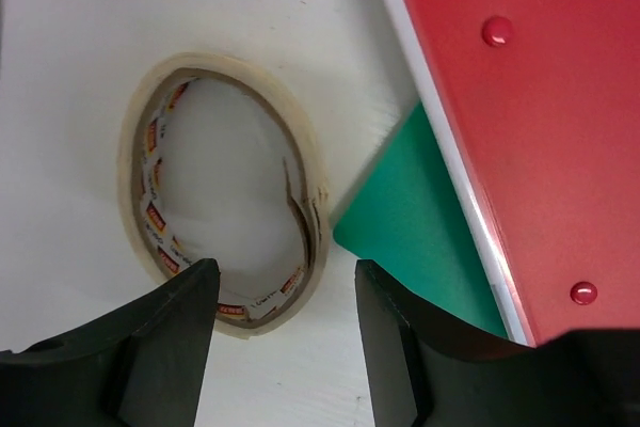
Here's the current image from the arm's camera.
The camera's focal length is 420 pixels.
Shifting the gripper to the camera's left: is that moving closer to the red notebook located at (537, 82)?
A) yes B) no
Answer: B
Using clock directions with 12 straight ahead, is the red notebook located at (537, 82) nearer 3 o'clock or 9 o'clock for someone behind the camera facing the same way?
A) 3 o'clock B) 9 o'clock
Answer: A
Are both of these false from the camera's view: 'the tape roll located at (162, 89) is left of the gripper' and 'the gripper is right of the tape roll located at (162, 89)'?
A) no B) yes
Answer: A
